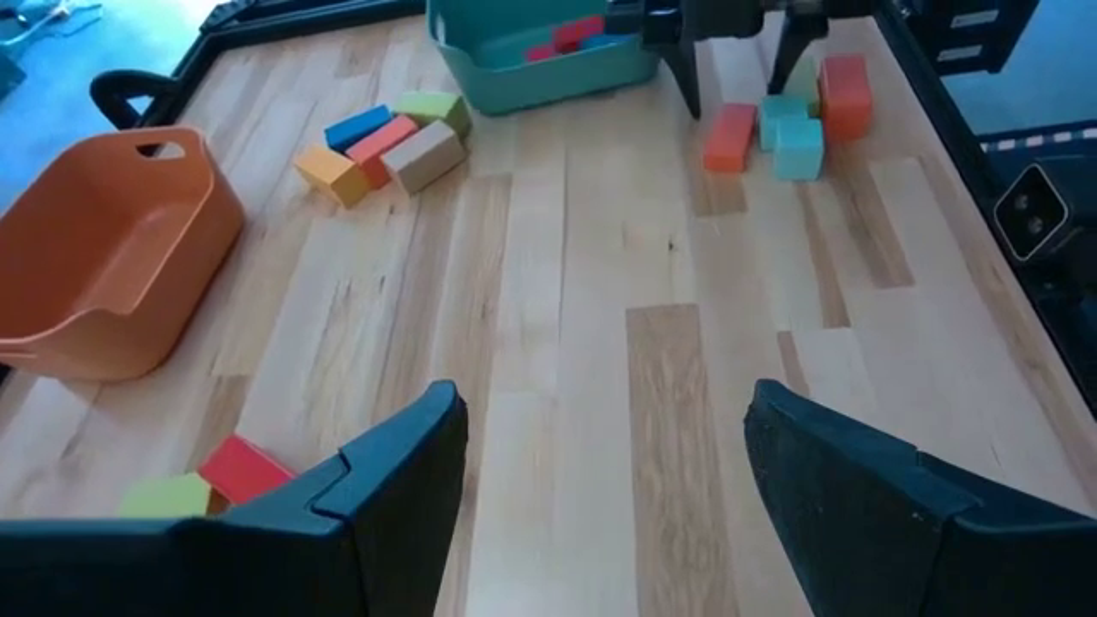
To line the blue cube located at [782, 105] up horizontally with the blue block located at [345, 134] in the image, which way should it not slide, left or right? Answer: right
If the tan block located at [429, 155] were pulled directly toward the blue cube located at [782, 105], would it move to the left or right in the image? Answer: right
